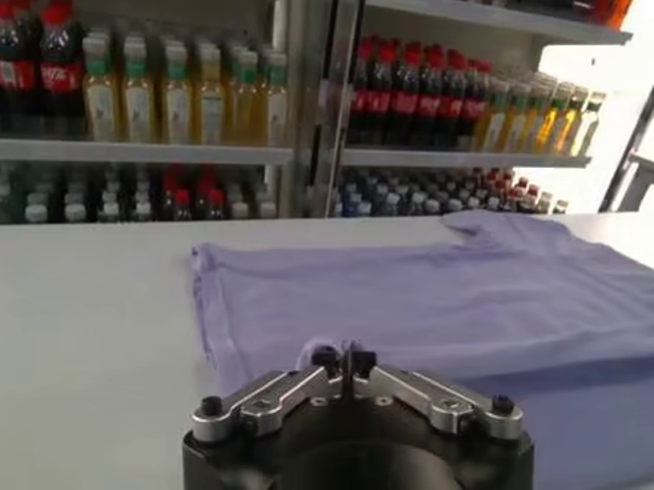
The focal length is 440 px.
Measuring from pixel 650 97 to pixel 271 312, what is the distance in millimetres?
1372

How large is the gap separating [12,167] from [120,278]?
0.860 meters

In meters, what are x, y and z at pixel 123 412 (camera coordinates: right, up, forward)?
(-0.124, -0.101, 0.260)

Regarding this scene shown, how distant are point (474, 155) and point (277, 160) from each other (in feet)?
1.807

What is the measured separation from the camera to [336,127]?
0.936 meters

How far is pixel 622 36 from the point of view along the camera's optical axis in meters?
1.253

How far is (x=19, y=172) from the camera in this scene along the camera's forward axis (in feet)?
3.268

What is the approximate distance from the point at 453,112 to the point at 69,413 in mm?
1108

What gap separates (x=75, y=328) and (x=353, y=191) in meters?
1.013

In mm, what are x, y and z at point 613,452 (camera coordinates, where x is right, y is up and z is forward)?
(188, -136, 289)

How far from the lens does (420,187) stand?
1.408 m

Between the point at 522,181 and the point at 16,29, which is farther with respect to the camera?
the point at 522,181

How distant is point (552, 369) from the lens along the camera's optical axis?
343 millimetres

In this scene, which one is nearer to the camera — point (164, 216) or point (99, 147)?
point (99, 147)

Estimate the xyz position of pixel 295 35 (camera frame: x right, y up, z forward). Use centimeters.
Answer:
(-7.2, 46.7, 98.3)

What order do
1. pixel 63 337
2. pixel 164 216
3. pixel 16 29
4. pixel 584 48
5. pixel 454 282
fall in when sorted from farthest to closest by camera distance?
1. pixel 584 48
2. pixel 164 216
3. pixel 16 29
4. pixel 454 282
5. pixel 63 337

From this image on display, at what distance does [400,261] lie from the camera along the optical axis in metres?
0.473

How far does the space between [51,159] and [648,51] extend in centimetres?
162.5

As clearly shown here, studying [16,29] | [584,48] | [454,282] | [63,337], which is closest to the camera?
[63,337]

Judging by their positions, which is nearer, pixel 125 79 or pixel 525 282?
pixel 525 282

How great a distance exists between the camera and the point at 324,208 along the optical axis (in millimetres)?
1030

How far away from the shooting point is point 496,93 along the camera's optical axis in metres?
1.184

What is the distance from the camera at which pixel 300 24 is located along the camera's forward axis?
0.964 meters
